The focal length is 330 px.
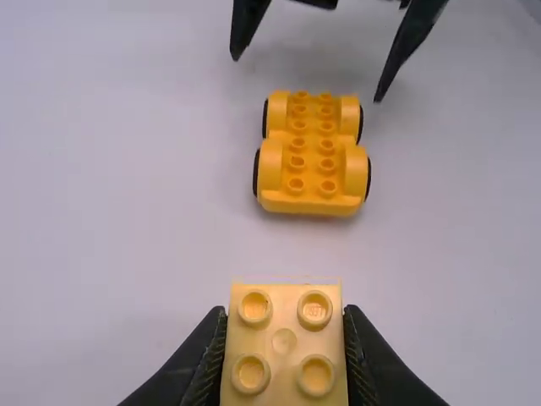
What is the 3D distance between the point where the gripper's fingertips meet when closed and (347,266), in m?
0.08

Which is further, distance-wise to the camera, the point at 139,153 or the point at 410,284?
the point at 139,153

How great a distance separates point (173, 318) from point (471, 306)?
137mm

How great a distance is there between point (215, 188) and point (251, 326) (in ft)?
0.39

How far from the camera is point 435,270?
0.542 ft

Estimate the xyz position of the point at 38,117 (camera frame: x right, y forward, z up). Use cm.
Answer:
(-17.0, 23.2, 6.3)

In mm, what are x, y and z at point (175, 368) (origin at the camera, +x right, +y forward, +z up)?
(-19, 60, -30)

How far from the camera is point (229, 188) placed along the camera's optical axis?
0.20 metres

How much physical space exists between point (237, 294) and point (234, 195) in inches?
4.07

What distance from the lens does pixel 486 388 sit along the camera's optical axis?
5.20 inches

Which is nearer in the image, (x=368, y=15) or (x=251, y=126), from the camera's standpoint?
(x=251, y=126)

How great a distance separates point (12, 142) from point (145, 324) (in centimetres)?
16.6

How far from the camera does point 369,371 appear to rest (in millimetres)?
62

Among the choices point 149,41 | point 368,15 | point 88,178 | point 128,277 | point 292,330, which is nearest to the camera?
point 292,330

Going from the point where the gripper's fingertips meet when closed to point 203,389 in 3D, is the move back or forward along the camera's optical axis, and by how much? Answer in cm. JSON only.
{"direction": "back", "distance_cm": 2.6}

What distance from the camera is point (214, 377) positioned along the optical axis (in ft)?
0.26

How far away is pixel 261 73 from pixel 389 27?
0.542ft

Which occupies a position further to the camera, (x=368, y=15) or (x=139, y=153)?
(x=368, y=15)

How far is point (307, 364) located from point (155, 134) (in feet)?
0.62

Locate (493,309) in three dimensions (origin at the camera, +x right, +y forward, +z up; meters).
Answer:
(0.101, 0.153, -0.048)

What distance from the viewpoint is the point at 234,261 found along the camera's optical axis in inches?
6.49

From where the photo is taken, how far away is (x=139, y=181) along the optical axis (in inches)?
7.73

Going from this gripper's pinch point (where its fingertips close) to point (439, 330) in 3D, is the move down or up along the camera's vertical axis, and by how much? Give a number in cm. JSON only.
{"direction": "down", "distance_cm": 2.1}

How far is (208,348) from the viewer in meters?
0.07

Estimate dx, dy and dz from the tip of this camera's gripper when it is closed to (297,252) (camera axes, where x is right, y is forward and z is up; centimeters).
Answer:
(1.0, 7.4, 1.1)

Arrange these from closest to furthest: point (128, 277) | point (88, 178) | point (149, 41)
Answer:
1. point (128, 277)
2. point (88, 178)
3. point (149, 41)

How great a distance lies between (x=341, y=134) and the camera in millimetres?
195
